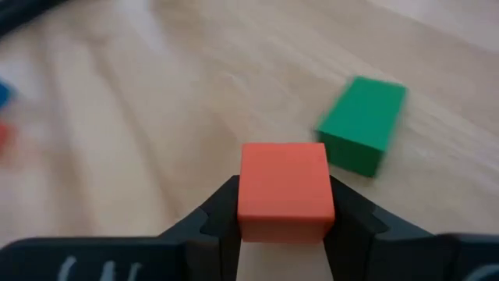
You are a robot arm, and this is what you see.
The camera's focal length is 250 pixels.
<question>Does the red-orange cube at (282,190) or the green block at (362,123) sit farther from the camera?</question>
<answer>green block</answer>
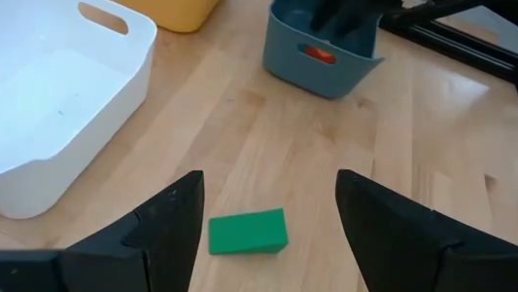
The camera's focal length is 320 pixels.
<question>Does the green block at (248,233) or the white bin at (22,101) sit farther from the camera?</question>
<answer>white bin</answer>
